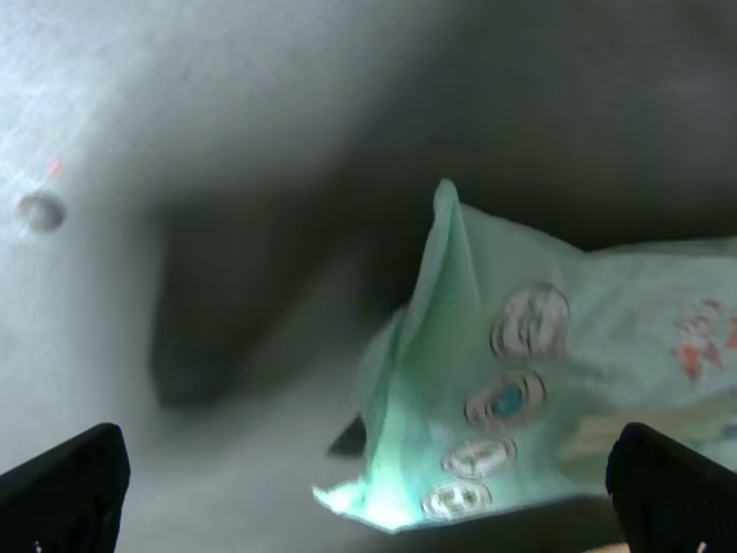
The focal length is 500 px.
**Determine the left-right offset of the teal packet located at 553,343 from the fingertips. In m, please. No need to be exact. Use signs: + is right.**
0.03

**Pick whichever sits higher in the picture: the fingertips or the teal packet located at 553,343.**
the teal packet located at 553,343

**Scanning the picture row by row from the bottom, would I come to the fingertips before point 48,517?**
no

